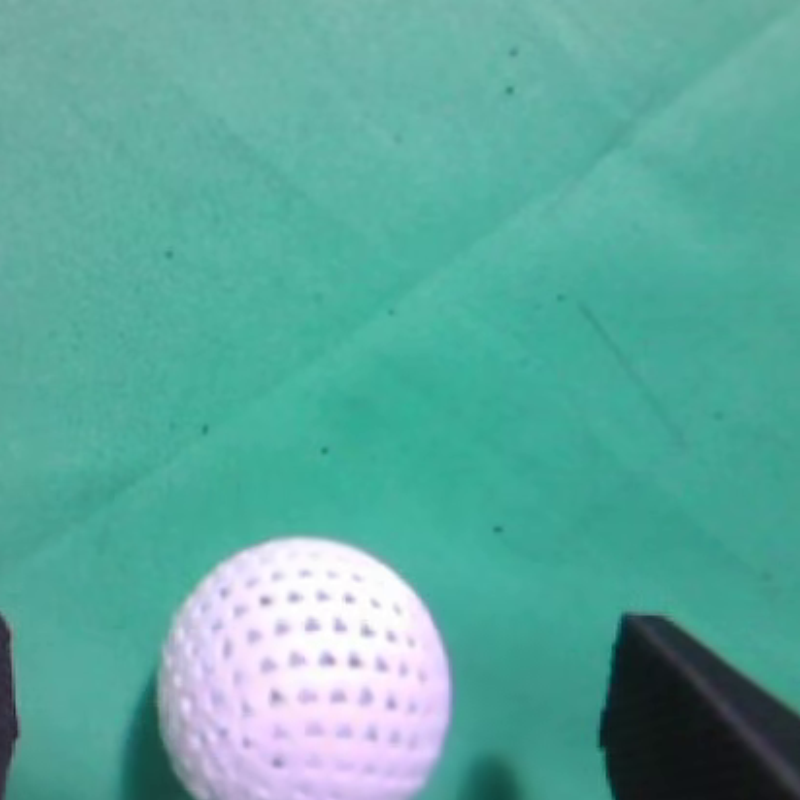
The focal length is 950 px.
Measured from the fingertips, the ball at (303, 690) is 7 mm away.
